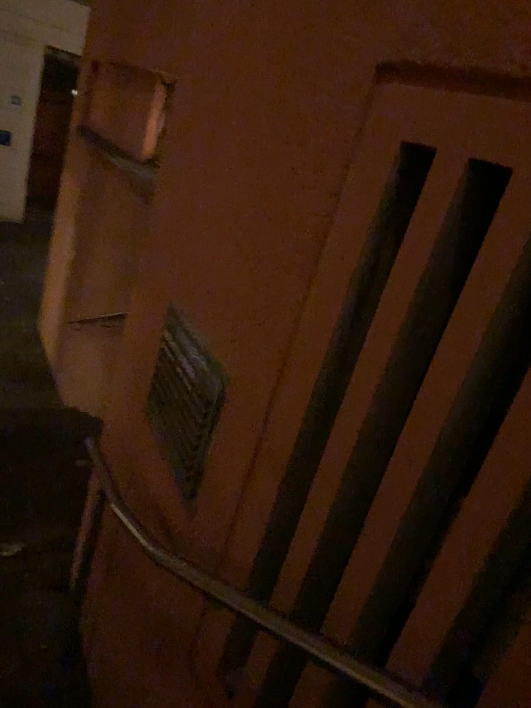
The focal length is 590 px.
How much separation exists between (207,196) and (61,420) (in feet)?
8.66

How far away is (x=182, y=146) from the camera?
1.85m

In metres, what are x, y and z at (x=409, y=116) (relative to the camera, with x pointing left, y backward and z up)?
(-0.22, -0.90, 0.35)

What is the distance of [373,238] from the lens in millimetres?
963

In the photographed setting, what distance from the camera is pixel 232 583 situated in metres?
1.16

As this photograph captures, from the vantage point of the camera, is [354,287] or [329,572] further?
[329,572]

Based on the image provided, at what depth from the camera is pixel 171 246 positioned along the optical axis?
6.00 feet

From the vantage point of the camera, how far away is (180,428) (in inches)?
61.3

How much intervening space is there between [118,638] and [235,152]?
5.25 feet

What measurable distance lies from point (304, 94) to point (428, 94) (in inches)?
13.2

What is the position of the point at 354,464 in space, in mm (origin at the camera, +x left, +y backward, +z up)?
(-153, -1002, -202)

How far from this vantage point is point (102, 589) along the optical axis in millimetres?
2119

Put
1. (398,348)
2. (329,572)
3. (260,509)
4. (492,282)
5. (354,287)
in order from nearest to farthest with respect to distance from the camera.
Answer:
1. (492,282)
2. (398,348)
3. (354,287)
4. (329,572)
5. (260,509)

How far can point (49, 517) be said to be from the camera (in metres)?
2.85

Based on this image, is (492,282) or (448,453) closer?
(492,282)

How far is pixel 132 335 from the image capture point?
2.06m

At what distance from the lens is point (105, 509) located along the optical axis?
7.48 feet

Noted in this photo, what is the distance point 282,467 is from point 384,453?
203mm

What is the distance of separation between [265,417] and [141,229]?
3433 millimetres

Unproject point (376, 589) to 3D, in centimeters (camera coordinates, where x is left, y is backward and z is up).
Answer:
(-18, -94, -39)

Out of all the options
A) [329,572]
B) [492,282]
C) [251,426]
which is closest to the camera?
[492,282]

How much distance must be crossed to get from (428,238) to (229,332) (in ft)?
1.90

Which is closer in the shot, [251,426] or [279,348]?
[279,348]
